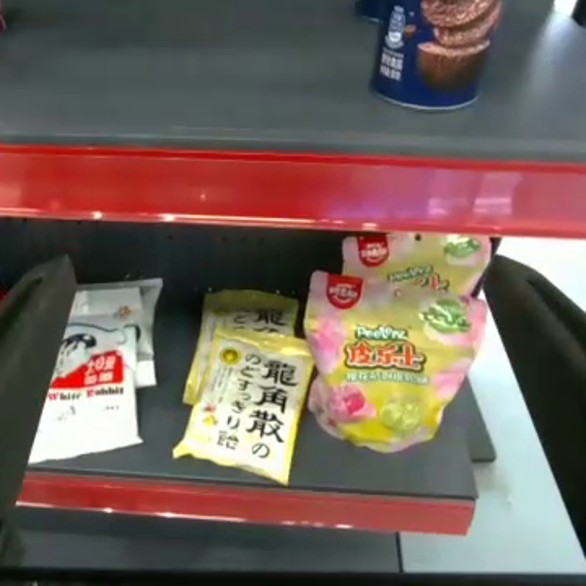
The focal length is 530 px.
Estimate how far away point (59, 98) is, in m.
0.326
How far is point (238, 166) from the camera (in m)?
0.283
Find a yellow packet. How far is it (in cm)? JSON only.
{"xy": [243, 425], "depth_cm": 60.9}
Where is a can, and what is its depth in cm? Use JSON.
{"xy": [435, 31], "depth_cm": 28.0}
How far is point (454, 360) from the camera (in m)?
0.522
